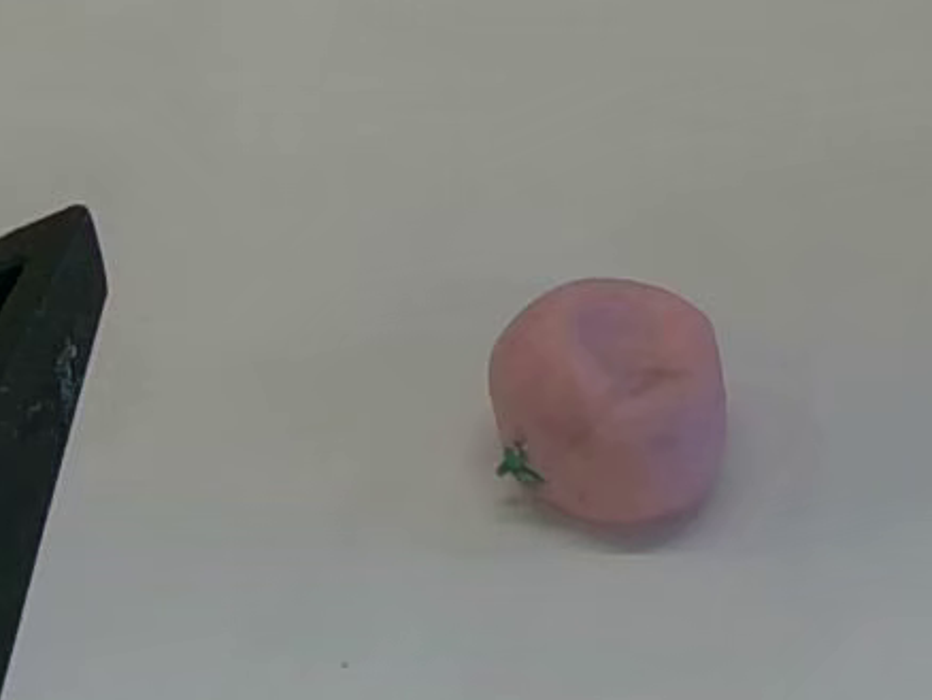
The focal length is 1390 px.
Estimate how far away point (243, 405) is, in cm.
43.4
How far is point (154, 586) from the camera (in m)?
0.39
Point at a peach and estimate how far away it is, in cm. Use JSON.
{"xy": [603, 375], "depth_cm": 37.2}
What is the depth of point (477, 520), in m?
0.40
